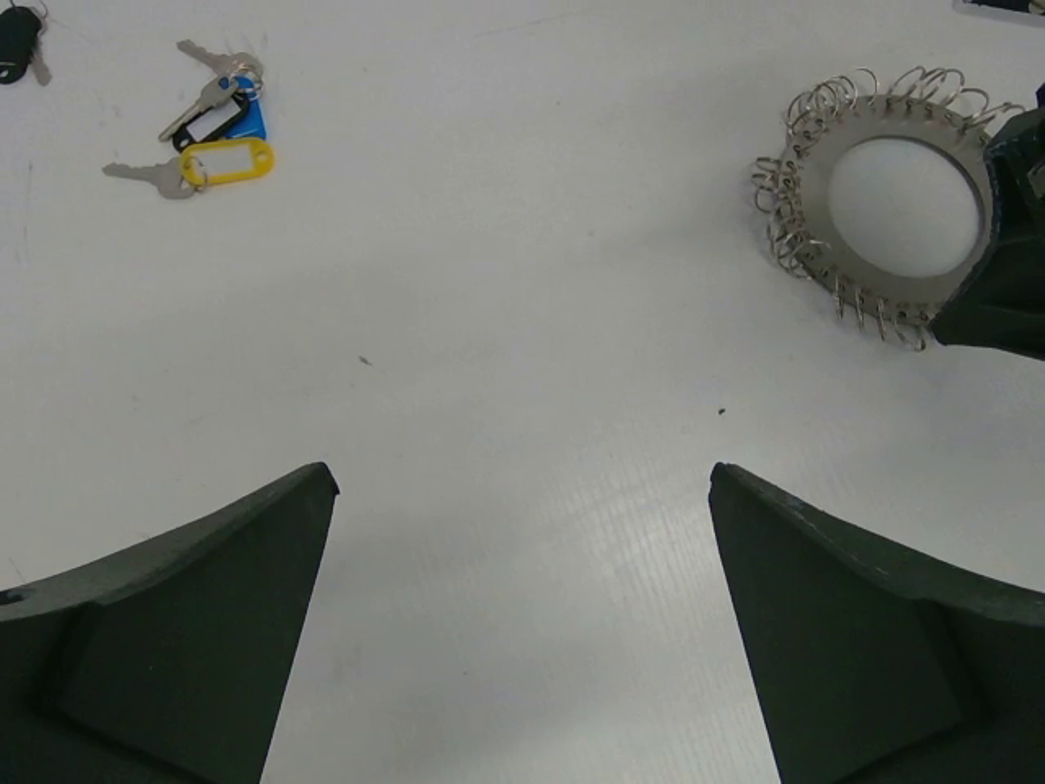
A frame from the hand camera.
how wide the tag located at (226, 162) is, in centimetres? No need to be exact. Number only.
2
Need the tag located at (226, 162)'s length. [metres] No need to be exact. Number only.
0.05
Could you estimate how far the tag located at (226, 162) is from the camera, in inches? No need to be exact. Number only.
13
